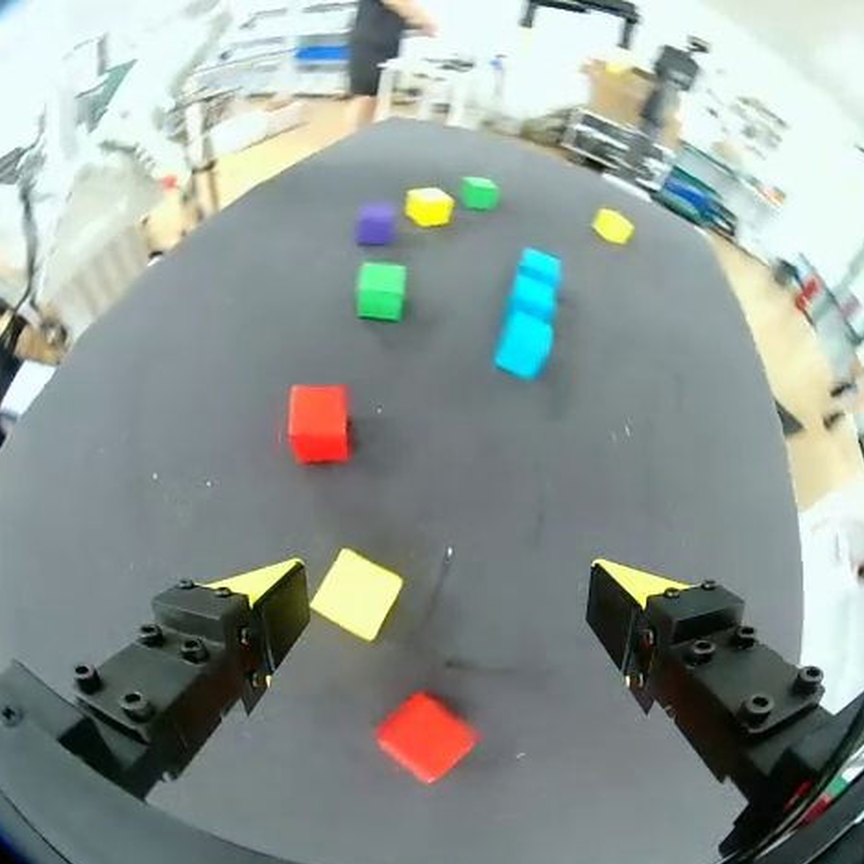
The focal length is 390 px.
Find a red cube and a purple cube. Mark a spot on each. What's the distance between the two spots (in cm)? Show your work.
Red cube: pixel (316, 432), depth ≈ 18.4 cm
Purple cube: pixel (379, 216), depth ≈ 29.9 cm
Difference in the image plane ≈ 18.8 cm
Depth difference = 29.9 - 18.4 = 11.5 cm
Distance = √(difference in the image plane² + depth difference²) = √(18.8² + 11.5²) = 22.0 cm
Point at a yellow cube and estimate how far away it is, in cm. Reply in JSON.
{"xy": [359, 591], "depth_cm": 15.1}
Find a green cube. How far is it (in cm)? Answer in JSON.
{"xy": [383, 281], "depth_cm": 25.2}
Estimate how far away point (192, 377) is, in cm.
21.3
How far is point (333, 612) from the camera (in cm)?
14.4
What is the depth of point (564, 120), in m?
3.009
